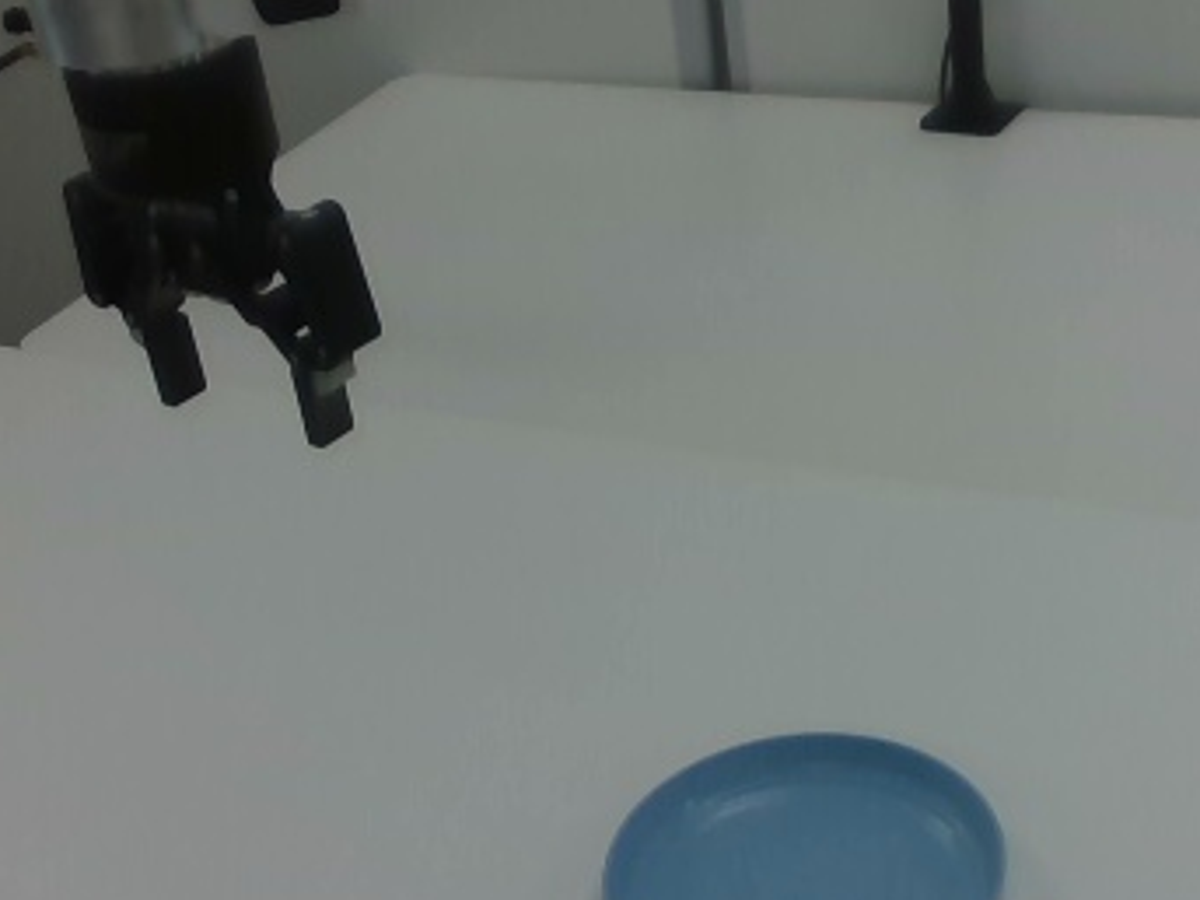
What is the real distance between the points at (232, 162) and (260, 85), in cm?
3.4
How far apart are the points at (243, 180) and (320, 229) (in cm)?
3.7
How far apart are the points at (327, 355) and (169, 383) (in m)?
0.119
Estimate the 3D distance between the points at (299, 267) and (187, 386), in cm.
13.6
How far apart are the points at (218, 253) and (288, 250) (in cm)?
4.0
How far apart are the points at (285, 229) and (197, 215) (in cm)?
5.2
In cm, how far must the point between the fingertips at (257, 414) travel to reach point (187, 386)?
4.4
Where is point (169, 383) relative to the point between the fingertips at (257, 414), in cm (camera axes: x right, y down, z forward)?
-4.1, -1.5, 1.4
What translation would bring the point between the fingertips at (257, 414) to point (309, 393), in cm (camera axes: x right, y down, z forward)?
3.0, -0.5, -4.7
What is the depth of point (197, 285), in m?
0.874
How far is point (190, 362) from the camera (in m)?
0.936
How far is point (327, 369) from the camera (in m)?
0.863
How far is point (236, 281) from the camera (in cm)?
84.8
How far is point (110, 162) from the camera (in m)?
0.823
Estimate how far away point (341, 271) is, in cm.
83.8
